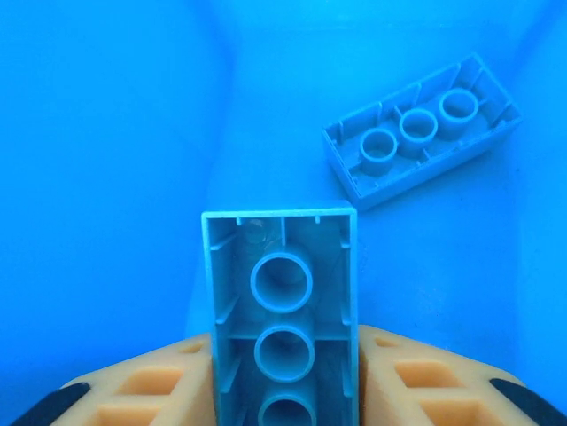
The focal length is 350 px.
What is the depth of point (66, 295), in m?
0.085
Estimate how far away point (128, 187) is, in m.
0.105
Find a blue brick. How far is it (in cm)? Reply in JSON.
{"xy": [280, 265], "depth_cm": 8.4}
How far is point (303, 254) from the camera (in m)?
0.079
